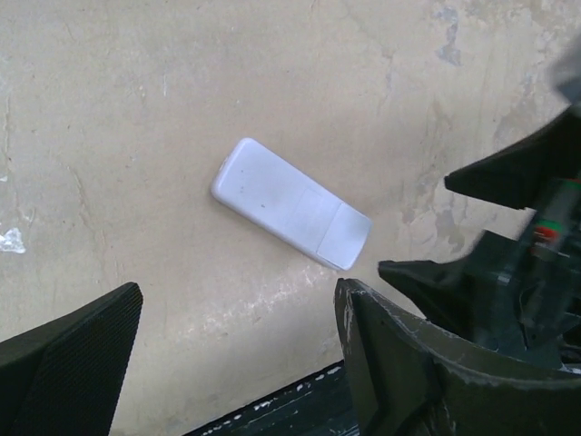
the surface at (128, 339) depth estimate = 4.8in.
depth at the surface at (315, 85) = 13.3in.
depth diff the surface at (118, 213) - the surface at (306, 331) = -2.6in.
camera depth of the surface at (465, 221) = 16.2in.
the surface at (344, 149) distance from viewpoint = 13.8in.
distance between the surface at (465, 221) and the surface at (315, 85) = 8.3in.
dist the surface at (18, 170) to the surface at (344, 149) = 10.0in.
